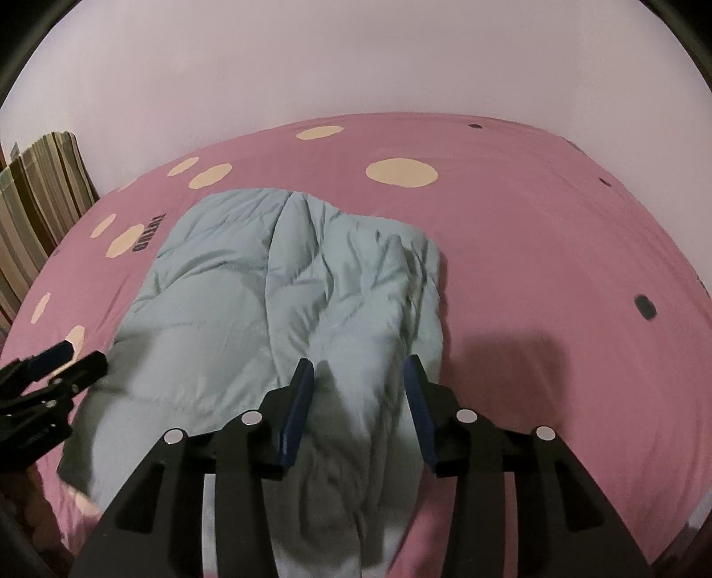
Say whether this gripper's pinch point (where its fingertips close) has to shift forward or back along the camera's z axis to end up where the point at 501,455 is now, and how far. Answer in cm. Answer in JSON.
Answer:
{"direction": "back", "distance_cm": 7.1}

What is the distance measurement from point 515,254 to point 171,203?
595 millimetres

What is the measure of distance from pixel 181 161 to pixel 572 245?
2.989 feet

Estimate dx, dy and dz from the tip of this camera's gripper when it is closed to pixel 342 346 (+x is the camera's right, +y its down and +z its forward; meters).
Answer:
(-0.010, -0.011, 0.012)

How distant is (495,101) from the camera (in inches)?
19.33

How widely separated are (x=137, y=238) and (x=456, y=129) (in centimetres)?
71.4

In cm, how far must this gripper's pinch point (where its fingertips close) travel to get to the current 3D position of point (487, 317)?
14.6

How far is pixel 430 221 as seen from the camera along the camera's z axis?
30.7 cm

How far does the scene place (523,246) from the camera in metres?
0.274

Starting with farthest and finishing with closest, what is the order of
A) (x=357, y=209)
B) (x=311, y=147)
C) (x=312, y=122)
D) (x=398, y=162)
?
(x=312, y=122) > (x=311, y=147) > (x=398, y=162) > (x=357, y=209)

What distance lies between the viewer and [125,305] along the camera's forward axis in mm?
269

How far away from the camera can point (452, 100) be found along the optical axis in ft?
1.658

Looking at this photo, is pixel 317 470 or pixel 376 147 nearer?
pixel 317 470

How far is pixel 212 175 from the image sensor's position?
474mm

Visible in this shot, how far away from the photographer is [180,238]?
0.698ft

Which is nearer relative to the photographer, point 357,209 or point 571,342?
point 571,342

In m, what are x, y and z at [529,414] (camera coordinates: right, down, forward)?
(0.129, 0.089, 0.164)

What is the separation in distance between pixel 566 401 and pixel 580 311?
10.6 cm

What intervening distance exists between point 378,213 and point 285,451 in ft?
0.975

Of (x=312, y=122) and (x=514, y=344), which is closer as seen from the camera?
(x=514, y=344)

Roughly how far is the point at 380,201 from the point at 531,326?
0.777 ft

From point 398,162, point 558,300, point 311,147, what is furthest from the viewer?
point 311,147

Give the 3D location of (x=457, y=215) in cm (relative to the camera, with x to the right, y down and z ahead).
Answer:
(12.2, -10.2, 31.4)

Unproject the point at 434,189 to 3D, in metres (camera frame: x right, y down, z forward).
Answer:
(0.105, -0.151, 0.352)

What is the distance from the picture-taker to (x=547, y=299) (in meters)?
0.226

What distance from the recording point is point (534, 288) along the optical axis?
0.236 m

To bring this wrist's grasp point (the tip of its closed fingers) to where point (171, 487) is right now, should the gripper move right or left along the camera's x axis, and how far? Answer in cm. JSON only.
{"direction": "left", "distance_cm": 5.0}
